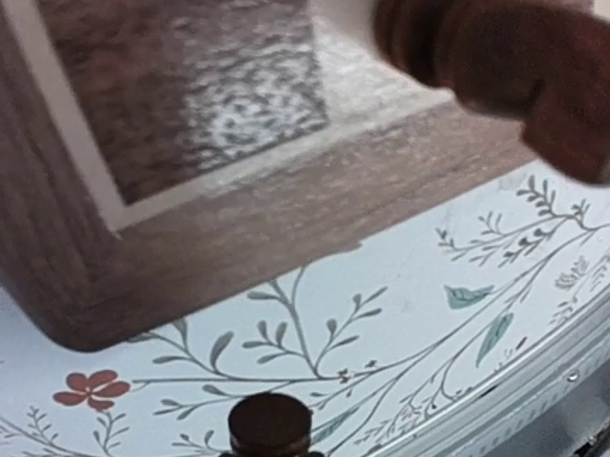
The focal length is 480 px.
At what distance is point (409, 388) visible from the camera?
7.31 inches

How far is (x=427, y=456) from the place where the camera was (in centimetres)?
25.2

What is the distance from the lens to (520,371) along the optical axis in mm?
238

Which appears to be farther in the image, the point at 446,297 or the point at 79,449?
the point at 446,297

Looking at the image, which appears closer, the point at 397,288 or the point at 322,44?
the point at 322,44

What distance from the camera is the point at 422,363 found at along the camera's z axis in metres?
0.18

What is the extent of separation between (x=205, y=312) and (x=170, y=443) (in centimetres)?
6.0

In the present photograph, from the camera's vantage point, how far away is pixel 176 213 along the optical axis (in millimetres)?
65

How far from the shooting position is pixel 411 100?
0.233ft

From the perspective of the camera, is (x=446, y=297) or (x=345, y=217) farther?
(x=446, y=297)

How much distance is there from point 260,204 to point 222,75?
21 millimetres

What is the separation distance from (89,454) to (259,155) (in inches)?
4.71

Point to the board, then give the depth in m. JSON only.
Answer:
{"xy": [6, 198], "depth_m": 0.053}

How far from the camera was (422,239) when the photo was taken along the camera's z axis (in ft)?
0.43

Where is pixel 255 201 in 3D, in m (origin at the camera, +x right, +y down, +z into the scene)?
(-0.007, -0.004, 0.070)

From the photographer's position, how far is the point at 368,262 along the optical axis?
0.419 ft

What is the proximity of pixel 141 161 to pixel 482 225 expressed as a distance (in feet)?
0.37

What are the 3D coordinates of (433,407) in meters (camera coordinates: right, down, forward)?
(0.061, 0.083, 0.209)
